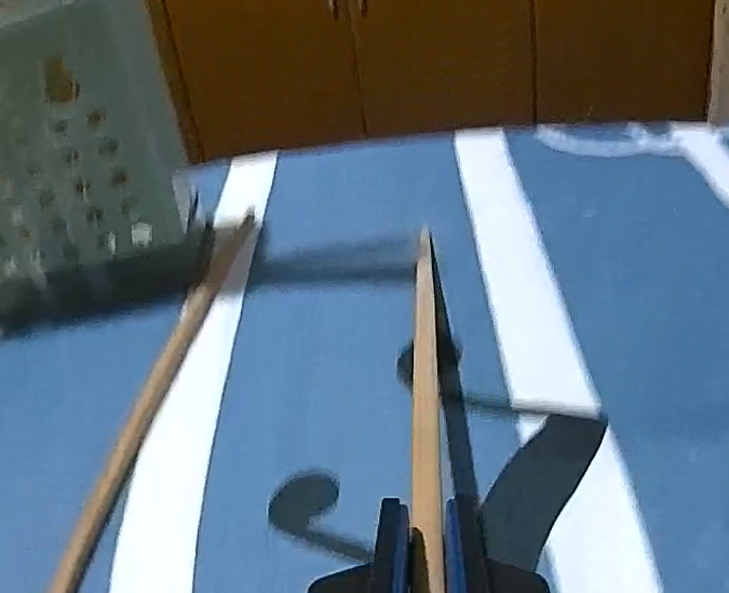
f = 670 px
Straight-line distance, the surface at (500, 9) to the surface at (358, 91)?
~36 centimetres.

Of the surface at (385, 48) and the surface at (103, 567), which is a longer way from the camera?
The surface at (385, 48).

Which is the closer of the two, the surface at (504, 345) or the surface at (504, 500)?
The surface at (504, 500).

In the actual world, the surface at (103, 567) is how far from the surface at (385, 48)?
~132 centimetres.

